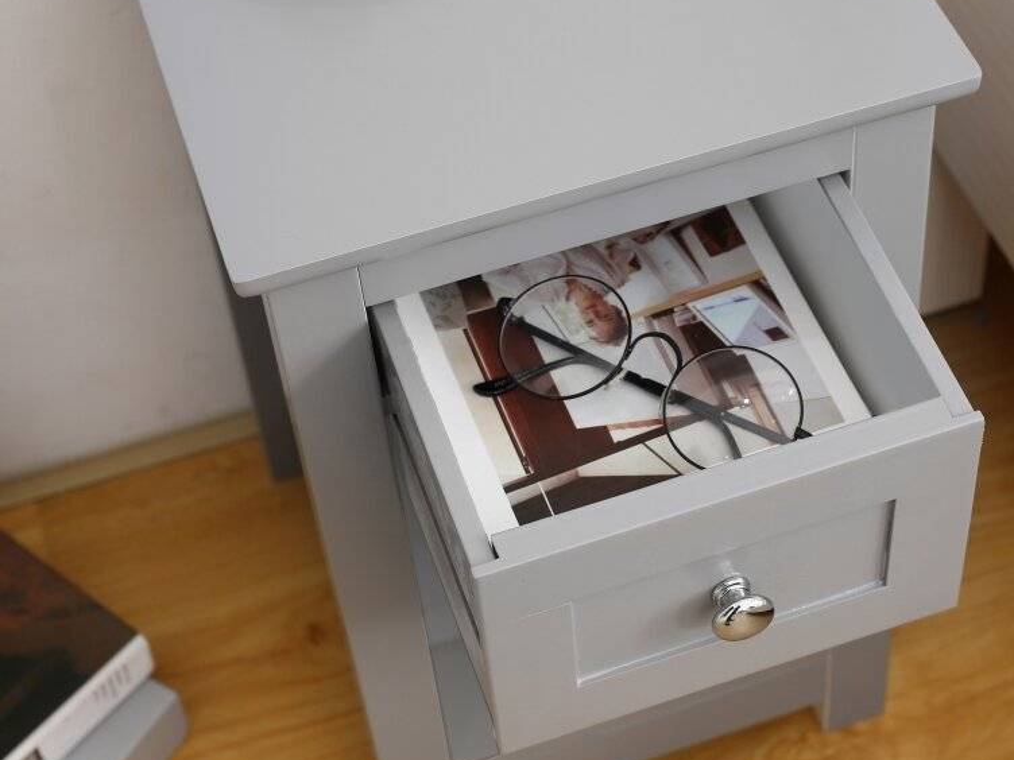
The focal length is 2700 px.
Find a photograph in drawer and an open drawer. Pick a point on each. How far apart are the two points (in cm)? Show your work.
Photograph in drawer: at (633, 360), depth ≈ 111.8 cm
Open drawer: at (712, 526), depth ≈ 102.6 cm
Offset across the image ≈ 7.2 cm
Depth offset = 111.8 − 102.6 = 9.2 cm
Straight-line distance = √(offset across the image² + depth offset²) = √(7.2² + 9.2²) = 11.7 cm
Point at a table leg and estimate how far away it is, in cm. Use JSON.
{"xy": [367, 554], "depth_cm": 117.3}
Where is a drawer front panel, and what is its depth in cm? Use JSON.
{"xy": [802, 567], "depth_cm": 108.0}
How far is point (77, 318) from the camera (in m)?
1.484
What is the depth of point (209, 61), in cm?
109.8
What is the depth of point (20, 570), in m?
1.421
